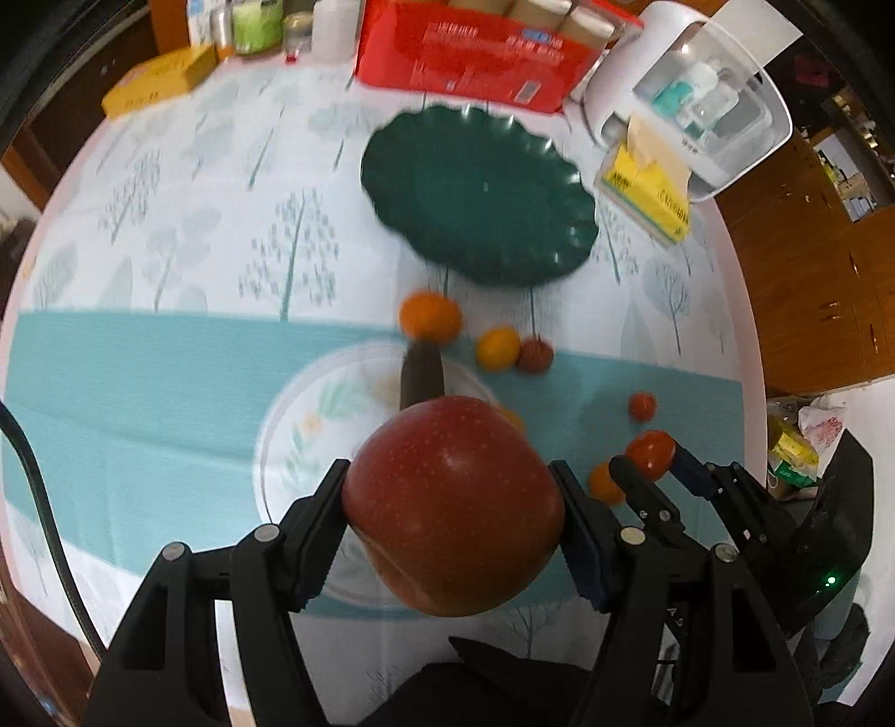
If the apple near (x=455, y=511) were put where the small yellow fruit near (x=498, y=347) is and the small yellow fruit near (x=498, y=347) where the apple is, would the small yellow fruit near (x=498, y=347) be moving away from the camera?
no

If something moved straight from the lens to each object at the same pace, which trip, to the small yellow fruit near (x=498, y=347) or the apple, would be quicker?
the apple

